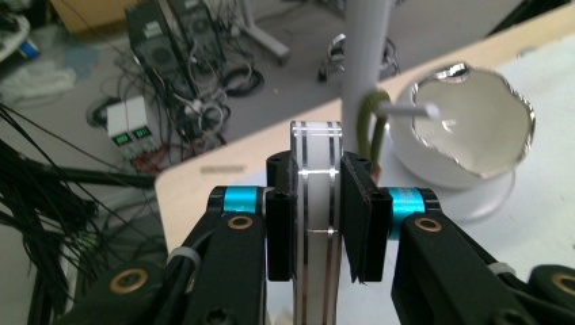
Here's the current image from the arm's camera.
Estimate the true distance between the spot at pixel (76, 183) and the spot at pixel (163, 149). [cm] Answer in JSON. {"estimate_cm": 40.7}
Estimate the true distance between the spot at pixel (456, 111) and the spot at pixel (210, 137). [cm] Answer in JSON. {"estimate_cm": 115.2}
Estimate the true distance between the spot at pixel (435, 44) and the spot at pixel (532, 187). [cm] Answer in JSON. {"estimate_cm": 152.2}
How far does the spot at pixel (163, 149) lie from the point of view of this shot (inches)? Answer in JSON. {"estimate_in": 53.5}
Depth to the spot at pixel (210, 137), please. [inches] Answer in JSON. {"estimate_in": 53.4}
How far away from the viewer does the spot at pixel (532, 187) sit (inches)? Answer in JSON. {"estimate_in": 13.2}
